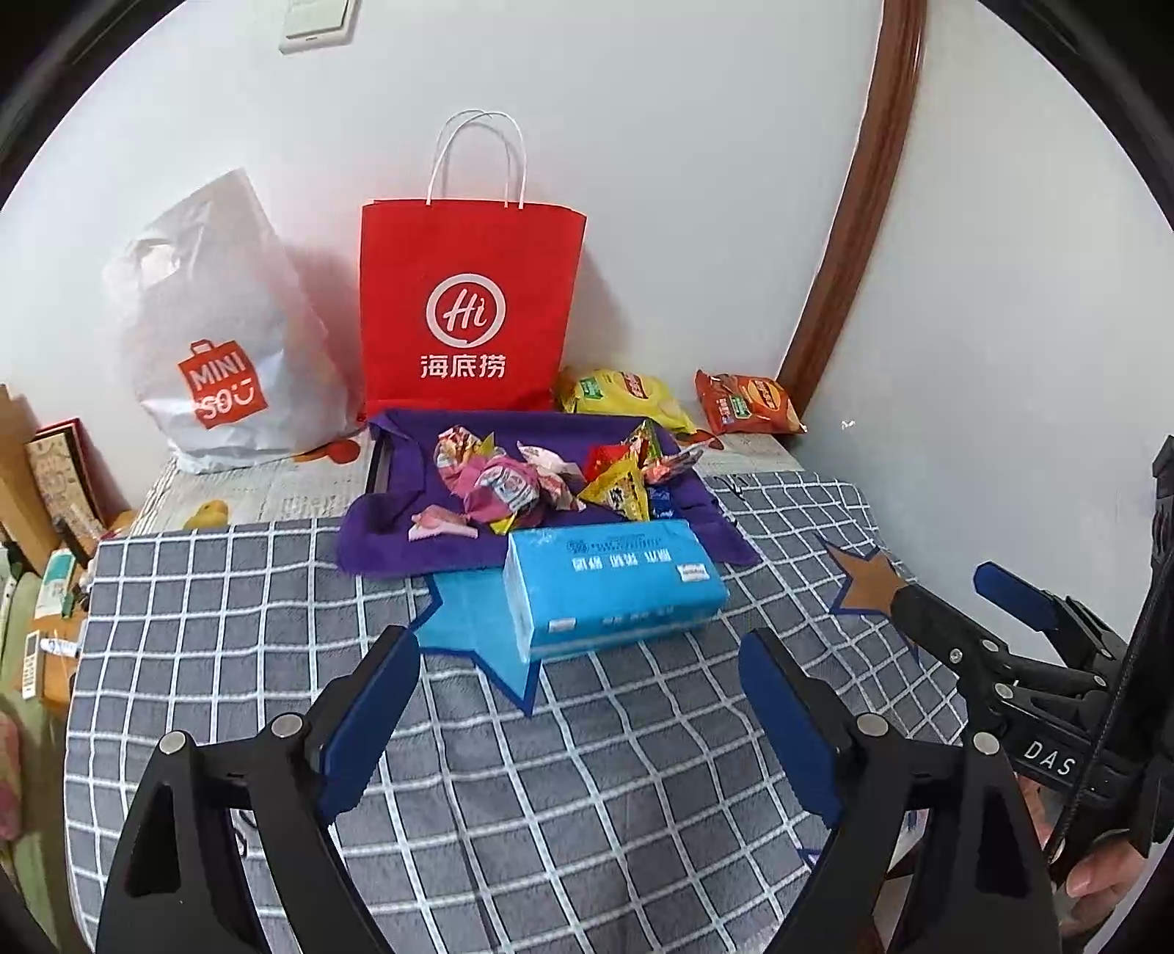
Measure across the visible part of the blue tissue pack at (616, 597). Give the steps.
Real size: about 9.3 cm
Opposite edges: (608, 523), (622, 644)
Size in pixels = sqrt((622 - 608)^2 + (644 - 523)^2) = 122 px
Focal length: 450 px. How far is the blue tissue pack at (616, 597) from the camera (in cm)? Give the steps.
Distance from the camera = focal length * real size / size in pixels = 450 * 9.3 / 122 = 34.3 cm
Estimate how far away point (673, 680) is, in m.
0.327
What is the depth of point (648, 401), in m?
0.600
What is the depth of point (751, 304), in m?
0.640
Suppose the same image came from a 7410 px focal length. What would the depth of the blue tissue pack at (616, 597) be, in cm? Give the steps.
Distance from the camera = focal length * real size / size in pixels = 7410 * 9.3 / 122 = 564.9 cm
